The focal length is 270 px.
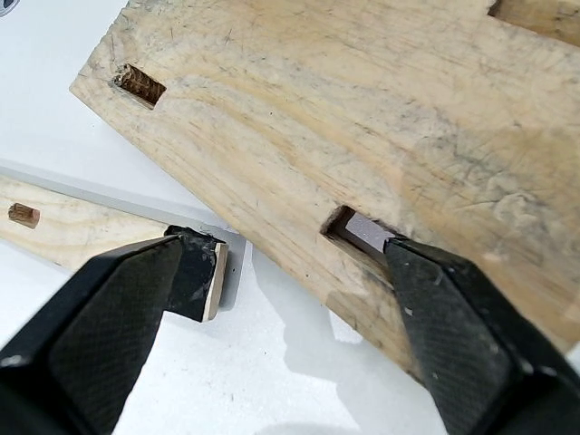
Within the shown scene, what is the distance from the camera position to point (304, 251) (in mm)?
100

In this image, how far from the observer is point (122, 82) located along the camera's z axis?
0.467 ft

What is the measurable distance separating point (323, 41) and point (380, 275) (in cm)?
9.7

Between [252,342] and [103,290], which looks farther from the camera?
[252,342]

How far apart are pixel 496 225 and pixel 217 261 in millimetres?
104

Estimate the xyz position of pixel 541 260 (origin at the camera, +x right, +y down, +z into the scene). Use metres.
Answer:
(0.073, 0.008, 0.080)

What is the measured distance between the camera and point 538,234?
8.1 cm

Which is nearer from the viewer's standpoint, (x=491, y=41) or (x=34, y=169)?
(x=491, y=41)

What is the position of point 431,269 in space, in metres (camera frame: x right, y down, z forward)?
(0.035, 0.009, 0.069)

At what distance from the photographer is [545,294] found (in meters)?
0.079

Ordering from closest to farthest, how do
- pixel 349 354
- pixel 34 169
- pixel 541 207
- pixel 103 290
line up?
1. pixel 103 290
2. pixel 541 207
3. pixel 349 354
4. pixel 34 169

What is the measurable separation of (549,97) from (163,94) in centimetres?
15.3

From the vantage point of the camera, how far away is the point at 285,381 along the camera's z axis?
116 millimetres

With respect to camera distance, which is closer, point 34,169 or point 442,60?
point 442,60

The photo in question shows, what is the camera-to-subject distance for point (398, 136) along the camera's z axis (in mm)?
99

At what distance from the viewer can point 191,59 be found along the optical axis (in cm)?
13.0

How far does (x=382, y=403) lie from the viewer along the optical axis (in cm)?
10.5

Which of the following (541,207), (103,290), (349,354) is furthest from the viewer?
(349,354)

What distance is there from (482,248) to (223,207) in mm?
92

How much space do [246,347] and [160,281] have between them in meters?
0.056

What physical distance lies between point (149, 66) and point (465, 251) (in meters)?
0.163

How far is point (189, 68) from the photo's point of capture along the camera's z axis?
0.426ft

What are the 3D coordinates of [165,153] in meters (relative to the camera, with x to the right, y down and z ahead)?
(-0.058, -0.036, 0.126)
